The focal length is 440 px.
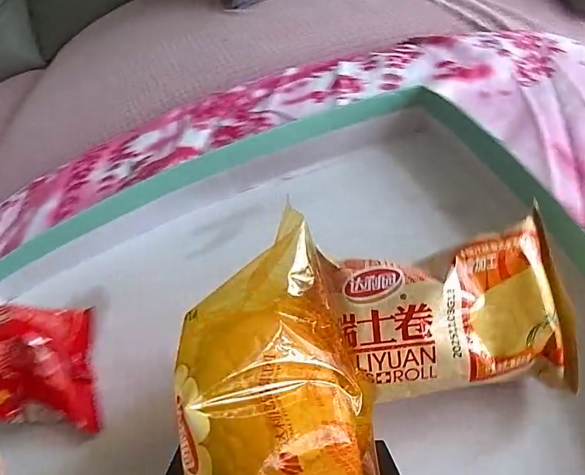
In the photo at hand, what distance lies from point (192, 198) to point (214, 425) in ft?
0.55

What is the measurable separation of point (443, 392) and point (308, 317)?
72mm

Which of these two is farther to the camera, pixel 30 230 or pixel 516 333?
pixel 30 230

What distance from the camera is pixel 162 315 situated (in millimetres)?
197

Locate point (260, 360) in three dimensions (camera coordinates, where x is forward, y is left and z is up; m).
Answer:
(0.098, 0.008, -0.028)

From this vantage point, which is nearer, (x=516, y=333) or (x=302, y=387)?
(x=302, y=387)

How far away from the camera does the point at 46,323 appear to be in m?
0.17

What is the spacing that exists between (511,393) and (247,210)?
0.16m

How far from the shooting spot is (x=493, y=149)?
0.637 ft

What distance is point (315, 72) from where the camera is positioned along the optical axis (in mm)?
321

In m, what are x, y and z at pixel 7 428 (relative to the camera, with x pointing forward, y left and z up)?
(0.172, 0.148, -0.090)

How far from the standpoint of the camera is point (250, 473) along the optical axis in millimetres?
84

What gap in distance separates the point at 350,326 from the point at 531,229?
7.0cm

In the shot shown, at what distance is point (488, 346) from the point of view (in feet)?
0.38

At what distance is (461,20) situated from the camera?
383mm

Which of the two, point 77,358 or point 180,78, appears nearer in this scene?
point 77,358

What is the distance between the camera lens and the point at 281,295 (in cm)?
10.7

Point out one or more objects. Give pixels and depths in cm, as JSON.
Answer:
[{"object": "yellow-wrapped bun", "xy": [278, 424], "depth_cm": 9.0}, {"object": "orange Swiss-roll packet", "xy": [454, 332], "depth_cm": 11.3}]
